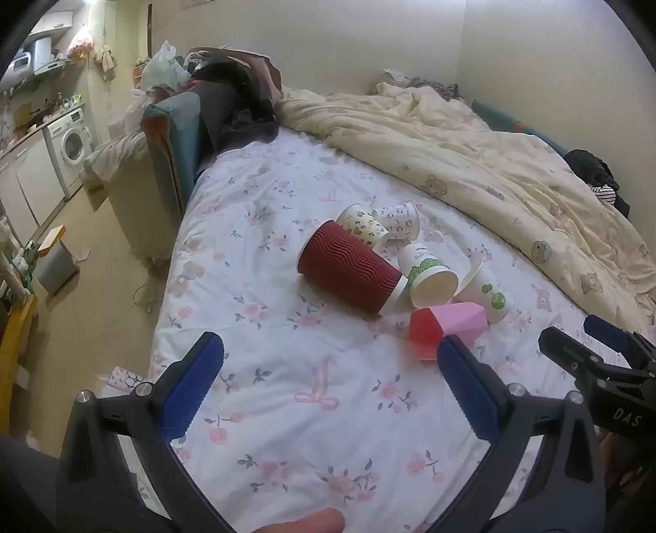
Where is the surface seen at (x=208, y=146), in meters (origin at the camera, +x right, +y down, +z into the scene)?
(-0.303, -0.293, 0.534)

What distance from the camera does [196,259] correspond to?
1.099 ft

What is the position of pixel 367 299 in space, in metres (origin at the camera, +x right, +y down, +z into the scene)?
(0.045, 0.044, 0.302)

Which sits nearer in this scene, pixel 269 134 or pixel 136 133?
pixel 136 133

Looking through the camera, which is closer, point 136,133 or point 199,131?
point 199,131

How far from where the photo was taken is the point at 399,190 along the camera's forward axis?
56.7 cm

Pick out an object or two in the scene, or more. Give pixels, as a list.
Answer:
- grey bin (58, 267)
- washing machine (74, 144)

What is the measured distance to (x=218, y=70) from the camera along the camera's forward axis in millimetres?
758

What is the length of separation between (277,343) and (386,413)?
0.15m

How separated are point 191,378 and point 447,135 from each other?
99.2 centimetres

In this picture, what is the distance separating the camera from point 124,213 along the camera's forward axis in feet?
2.13

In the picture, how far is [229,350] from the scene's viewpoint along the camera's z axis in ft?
0.85

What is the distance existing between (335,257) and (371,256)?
0.151 ft

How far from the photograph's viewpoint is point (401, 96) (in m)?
1.08

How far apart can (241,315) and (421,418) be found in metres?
0.24

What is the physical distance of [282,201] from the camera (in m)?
0.48

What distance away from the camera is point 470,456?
0.18 meters

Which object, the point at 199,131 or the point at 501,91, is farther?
the point at 501,91
